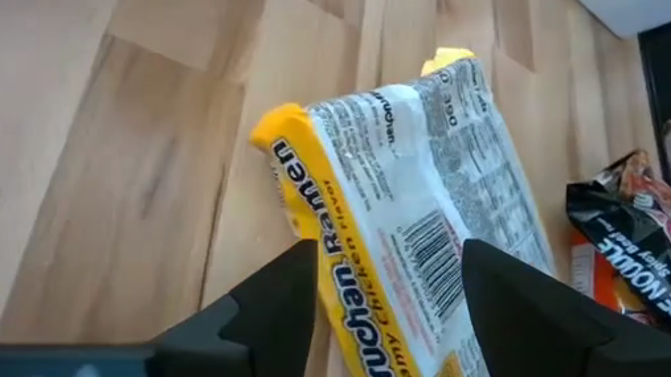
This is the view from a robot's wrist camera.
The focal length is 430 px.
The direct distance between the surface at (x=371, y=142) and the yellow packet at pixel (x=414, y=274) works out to 1.6 inches.
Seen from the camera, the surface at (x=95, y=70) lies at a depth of 4.8 inches.
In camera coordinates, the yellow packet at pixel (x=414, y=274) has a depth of 4.9 inches.
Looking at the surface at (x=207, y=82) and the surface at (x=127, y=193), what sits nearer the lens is the surface at (x=127, y=193).
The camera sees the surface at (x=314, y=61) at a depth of 6.6 inches.
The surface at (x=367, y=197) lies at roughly 4.8 inches from the camera.
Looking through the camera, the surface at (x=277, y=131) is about 4.7 inches away.
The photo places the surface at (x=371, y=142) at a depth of 5.0 inches.
